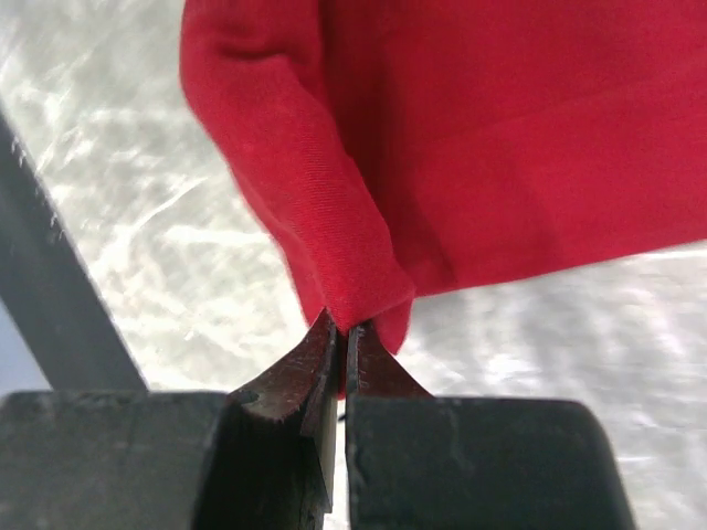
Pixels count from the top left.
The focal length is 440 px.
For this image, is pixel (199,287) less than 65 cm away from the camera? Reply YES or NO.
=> YES.
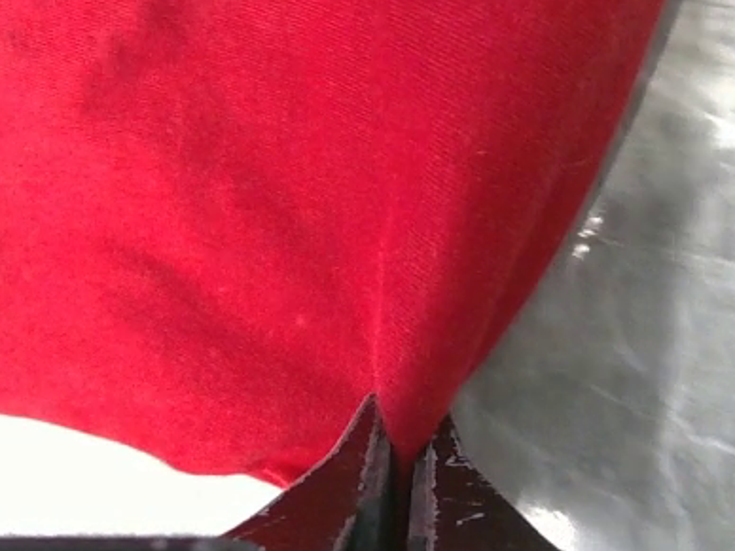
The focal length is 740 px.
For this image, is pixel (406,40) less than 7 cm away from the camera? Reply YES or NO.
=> NO.
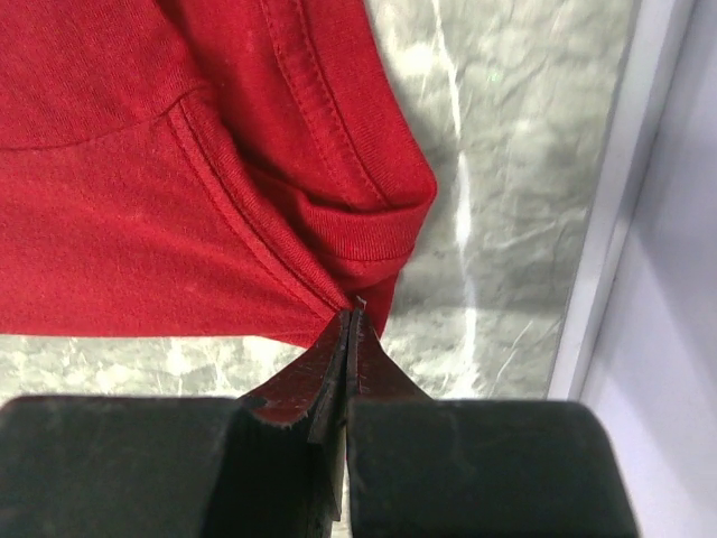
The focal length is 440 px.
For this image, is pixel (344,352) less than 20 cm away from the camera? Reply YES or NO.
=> YES.
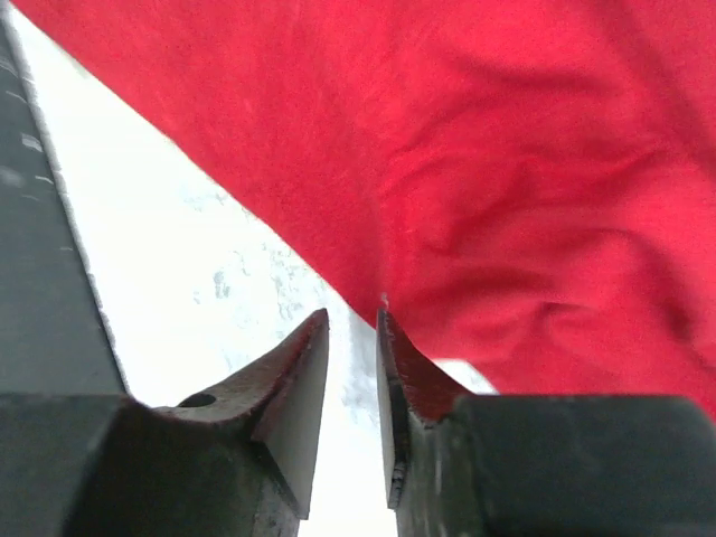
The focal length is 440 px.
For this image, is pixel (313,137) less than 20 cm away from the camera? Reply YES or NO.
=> YES.
